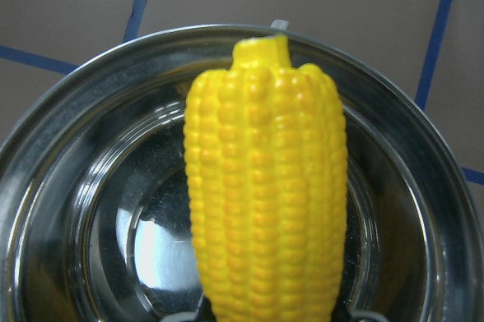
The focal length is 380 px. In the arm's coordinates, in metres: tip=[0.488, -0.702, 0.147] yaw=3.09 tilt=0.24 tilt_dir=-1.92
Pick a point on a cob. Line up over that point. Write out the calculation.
Cob: pixel (264, 130)
Where the gripper would land: (266, 294)
Gap right in the picture ≈ -0.006 m
Gap up in the picture ≈ 0.060 m
Picture right, in the arm's axes = (cos(yaw), sin(yaw)) = (cos(3.09), sin(3.09)) = (-0.999, 0.052)
Picture up, in the arm's axes = (-sin(yaw), cos(yaw)) = (-0.052, -0.999)
Move = gap right × picture right + gap up × picture up = -0.006 × (-0.999, 0.052) + 0.060 × (-0.052, -0.999) = (0.003, -0.060) m
New position = tip + move = (0.488, -0.702) + (0.003, -0.060) = (0.491, -0.762) m
Distance to move = √(0.003² + (-0.060)²) = 0.060 m
Lined up already (within 0.02 m)? 0.060 ≥ 0.02, so no
